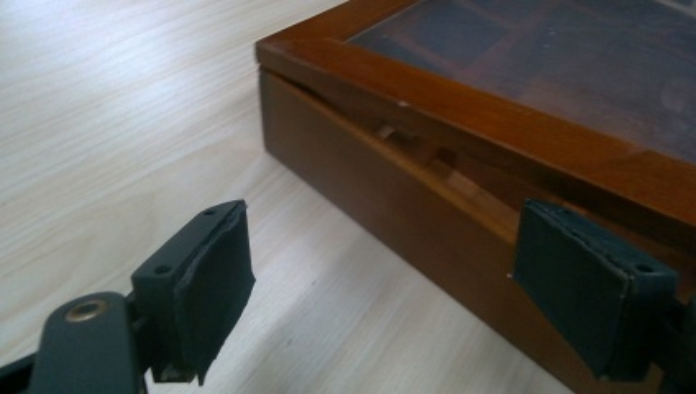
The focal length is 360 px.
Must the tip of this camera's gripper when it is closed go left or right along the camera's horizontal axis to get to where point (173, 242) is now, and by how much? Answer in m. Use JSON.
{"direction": "left", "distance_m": 0.045}

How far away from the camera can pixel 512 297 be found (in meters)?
0.127

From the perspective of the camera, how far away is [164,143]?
186mm

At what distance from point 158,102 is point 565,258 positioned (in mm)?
210

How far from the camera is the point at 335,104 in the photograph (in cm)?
14.5

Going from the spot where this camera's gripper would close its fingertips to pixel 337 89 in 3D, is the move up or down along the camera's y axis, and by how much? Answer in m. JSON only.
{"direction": "up", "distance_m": 0.050}

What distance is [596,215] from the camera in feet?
0.301

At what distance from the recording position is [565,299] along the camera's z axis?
0.074 metres

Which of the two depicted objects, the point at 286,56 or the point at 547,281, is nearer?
the point at 547,281

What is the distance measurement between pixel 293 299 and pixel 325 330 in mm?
19

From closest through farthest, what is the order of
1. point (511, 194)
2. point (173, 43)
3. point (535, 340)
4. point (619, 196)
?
point (619, 196) → point (511, 194) → point (535, 340) → point (173, 43)

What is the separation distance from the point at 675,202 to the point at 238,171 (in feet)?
0.548

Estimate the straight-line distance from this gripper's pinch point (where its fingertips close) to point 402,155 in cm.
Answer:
3.7

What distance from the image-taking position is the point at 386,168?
14.4 centimetres

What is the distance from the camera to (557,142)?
10.0 centimetres

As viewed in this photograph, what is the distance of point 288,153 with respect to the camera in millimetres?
180

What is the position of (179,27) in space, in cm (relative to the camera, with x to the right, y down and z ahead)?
(-11.6, -11.8, 24.4)

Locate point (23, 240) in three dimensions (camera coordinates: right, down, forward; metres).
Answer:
(-0.135, 0.018, 0.147)

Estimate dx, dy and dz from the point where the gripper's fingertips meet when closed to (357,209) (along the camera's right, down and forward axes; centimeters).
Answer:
(-0.5, -0.2, 5.6)

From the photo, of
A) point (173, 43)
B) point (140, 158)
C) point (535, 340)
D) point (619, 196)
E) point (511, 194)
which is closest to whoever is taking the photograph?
point (619, 196)

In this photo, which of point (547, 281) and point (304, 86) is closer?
point (547, 281)

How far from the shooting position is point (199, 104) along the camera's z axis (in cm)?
20.5

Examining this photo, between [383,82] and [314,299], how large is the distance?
0.091 m

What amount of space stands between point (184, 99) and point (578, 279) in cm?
20.8

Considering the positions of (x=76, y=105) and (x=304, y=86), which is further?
(x=76, y=105)

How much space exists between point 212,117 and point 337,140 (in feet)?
0.292

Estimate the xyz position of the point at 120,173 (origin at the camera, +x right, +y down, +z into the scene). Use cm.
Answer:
(-11.0, -1.2, 17.2)
